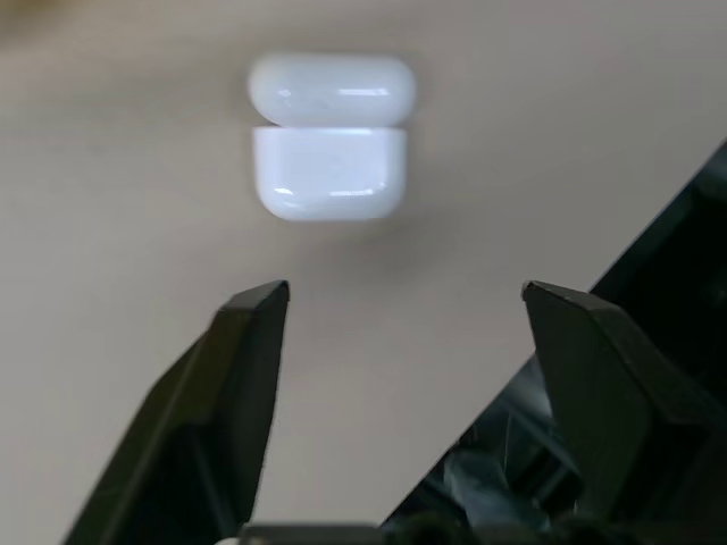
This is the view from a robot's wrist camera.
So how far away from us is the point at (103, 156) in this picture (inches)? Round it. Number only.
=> 6
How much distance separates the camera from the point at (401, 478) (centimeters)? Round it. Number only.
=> 17
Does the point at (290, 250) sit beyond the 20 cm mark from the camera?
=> No.
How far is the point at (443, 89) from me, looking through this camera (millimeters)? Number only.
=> 151
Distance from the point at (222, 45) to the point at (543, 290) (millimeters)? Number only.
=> 121
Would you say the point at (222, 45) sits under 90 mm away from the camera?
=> No.
